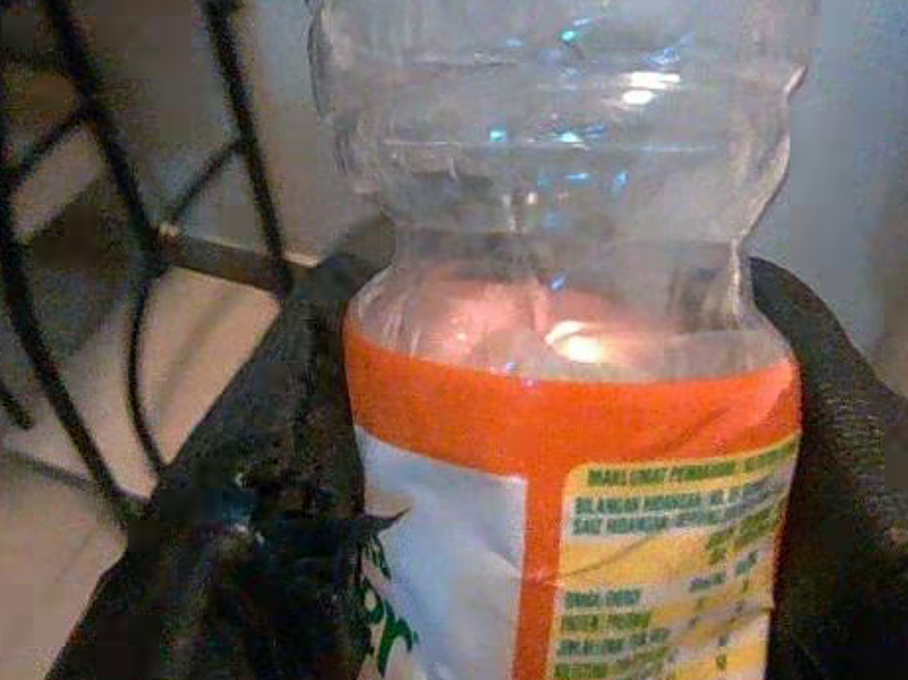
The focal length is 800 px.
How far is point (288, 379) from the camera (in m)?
0.07
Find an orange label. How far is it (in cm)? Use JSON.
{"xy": [625, 503], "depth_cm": 5.8}
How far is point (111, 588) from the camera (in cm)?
5.6
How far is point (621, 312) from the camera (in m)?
0.07
